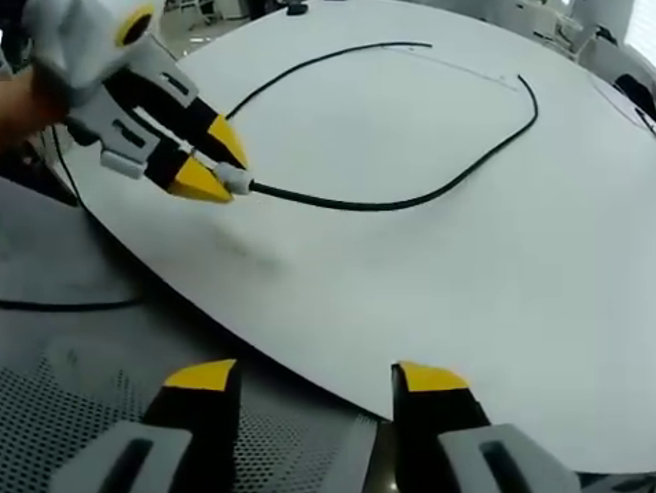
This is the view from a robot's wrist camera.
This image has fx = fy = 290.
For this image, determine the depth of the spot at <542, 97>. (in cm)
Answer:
40.8 centimetres
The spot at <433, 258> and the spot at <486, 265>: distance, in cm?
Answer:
5.2 centimetres
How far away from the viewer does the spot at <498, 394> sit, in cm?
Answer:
18.0 centimetres
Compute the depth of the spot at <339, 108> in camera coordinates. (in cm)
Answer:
36.6 centimetres
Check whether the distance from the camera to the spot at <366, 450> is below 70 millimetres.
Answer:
No
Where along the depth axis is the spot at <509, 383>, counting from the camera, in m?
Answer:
0.183 metres
